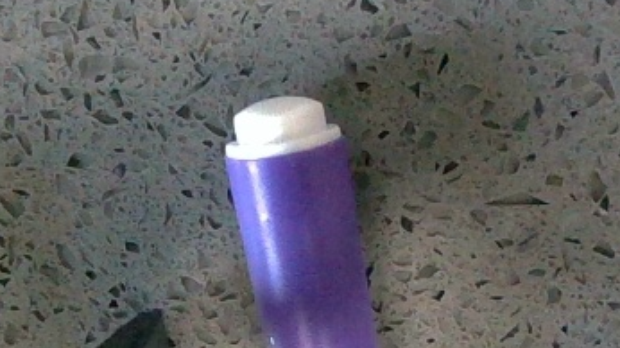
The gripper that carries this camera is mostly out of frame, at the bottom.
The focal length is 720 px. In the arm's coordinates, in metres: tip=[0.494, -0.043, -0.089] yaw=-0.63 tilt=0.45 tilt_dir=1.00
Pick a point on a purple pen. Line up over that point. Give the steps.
Purple pen: at (292, 191)
Where the gripper would land: (416, 337)
Gap right in the picture ~ -0.016 m
Gap up in the picture ~ 0.023 m
Picture right, in the arm's axes = (cos(yaw), sin(yaw)) = (cos(-0.63), sin(-0.63)) = (0.808, -0.589)
Picture up, in the arm's axes = (-sin(yaw), cos(yaw)) = (0.589, 0.808)
Move = gap right * picture right + gap up * picture up = -0.016 * (0.808, -0.589) + 0.023 * (0.589, 0.808) = (0.001, 0.028) m
Goal = tip + move = (0.494, -0.043) + (0.001, 0.028) = (0.495, -0.015) m
Distance to move = sqrt(0.001**2 + 0.028**2) = 0.028 m
Lined up before moving (within 0.02 m)? 0.028 >= 0.02, so no
